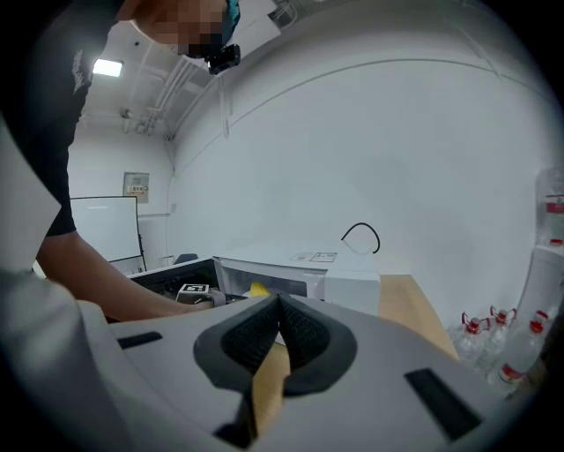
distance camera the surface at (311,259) 26 centimetres
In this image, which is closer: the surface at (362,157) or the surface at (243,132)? the surface at (362,157)
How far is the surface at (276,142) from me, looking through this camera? 85 centimetres
